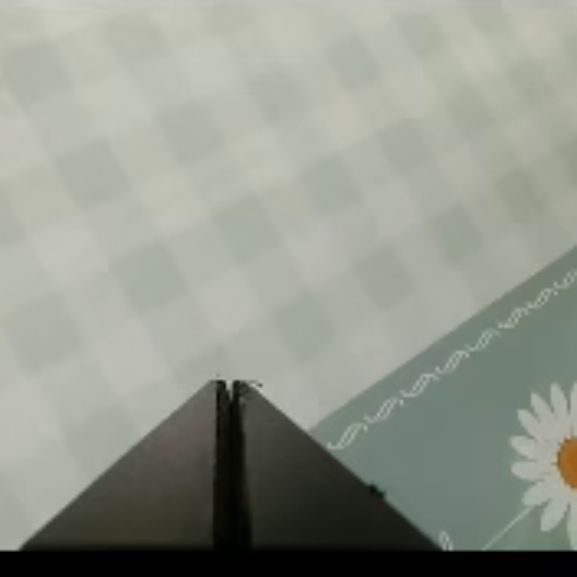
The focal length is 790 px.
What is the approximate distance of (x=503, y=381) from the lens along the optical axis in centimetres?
59.6

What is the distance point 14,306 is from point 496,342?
351mm

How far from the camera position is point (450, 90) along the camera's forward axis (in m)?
0.658

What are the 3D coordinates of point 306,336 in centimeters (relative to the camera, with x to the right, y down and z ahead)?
(1.2, 3.2, 54.0)

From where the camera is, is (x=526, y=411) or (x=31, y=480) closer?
(x=31, y=480)

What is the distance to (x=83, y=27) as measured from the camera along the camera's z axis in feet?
1.762

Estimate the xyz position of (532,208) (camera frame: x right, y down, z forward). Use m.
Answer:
(0.200, -0.066, 0.658)

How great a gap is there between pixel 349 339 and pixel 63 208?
0.212 meters

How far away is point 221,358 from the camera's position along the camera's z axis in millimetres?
510

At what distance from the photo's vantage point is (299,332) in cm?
53.9

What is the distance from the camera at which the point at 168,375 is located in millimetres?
492

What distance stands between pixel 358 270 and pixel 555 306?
0.176 m

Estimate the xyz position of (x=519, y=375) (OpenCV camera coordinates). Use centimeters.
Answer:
(17.3, 6.5, 60.4)

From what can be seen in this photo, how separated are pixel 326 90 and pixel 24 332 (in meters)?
0.296

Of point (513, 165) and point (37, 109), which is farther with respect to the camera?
point (513, 165)

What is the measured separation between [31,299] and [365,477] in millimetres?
246

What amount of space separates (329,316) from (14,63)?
271mm

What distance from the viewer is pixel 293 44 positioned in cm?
60.7

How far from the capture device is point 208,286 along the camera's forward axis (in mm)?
521

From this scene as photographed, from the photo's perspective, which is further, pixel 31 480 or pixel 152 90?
pixel 152 90

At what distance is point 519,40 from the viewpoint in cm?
70.8
